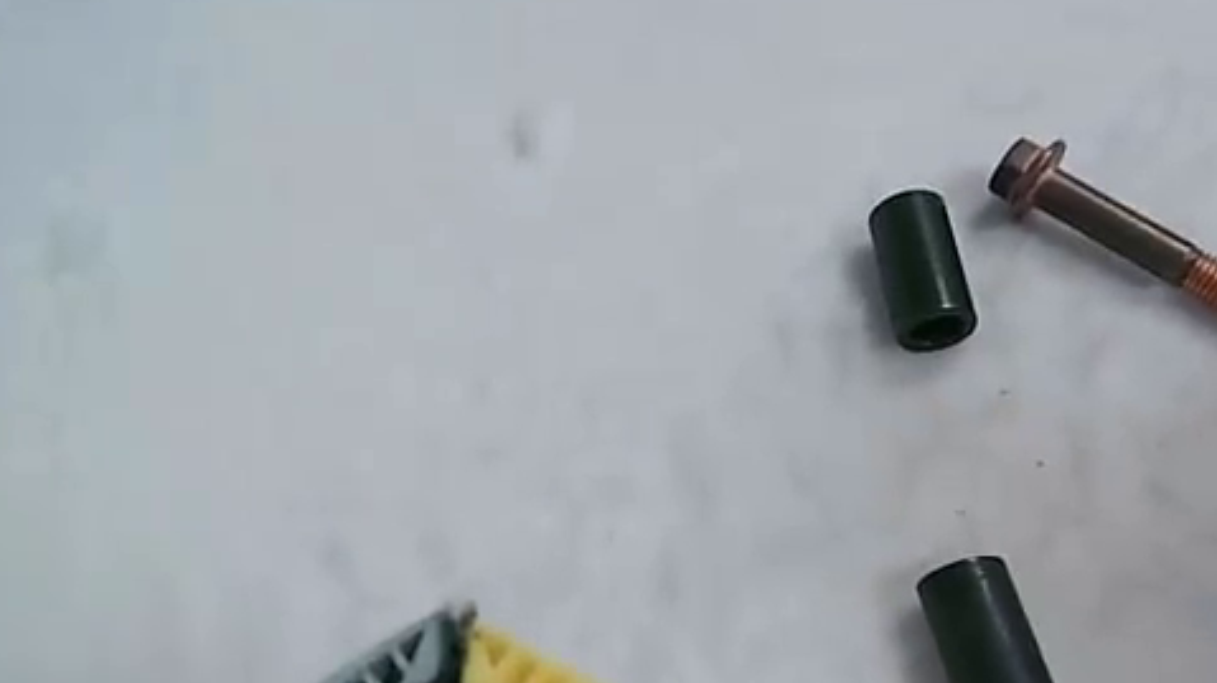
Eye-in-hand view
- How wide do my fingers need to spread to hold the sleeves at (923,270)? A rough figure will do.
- 2 cm
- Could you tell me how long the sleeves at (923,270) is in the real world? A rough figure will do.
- 4 cm
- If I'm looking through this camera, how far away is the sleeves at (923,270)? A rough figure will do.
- 26 cm
